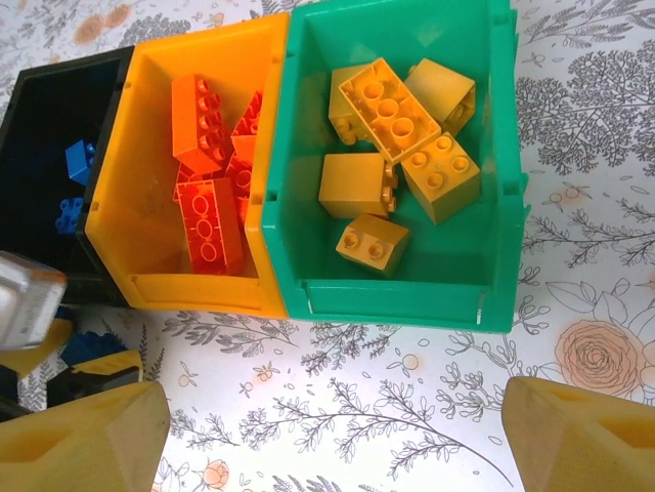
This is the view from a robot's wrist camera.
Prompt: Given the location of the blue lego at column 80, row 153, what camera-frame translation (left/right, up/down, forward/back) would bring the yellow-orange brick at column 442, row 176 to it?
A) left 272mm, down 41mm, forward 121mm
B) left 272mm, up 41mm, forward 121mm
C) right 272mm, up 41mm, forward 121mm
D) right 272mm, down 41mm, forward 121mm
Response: B

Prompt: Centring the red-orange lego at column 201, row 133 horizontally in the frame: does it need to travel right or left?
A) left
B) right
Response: B

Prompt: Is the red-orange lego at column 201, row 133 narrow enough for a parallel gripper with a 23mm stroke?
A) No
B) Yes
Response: A

